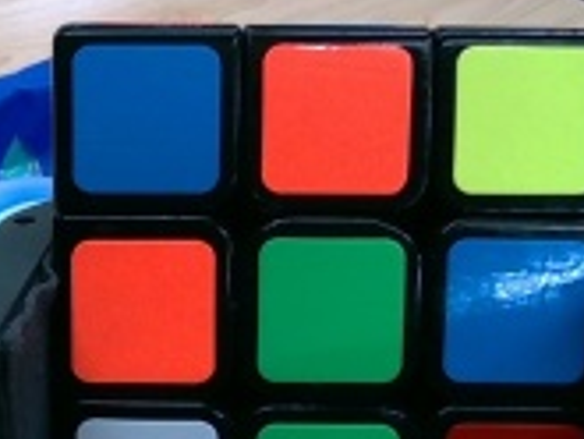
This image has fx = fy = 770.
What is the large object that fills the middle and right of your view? It is a Rubik's-style puzzle cube.
Of the spot at pixel (23, 146) and the spot at pixel (543, 345), which lies nearer to the camera? The spot at pixel (543, 345) is the nearer one.
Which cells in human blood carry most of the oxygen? Red blood cells
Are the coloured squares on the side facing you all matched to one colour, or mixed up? They are mixed up, with several different colours showing.
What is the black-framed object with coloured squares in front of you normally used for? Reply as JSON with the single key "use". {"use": "twisting its layers to match the colours on each side, as a puzzle"}
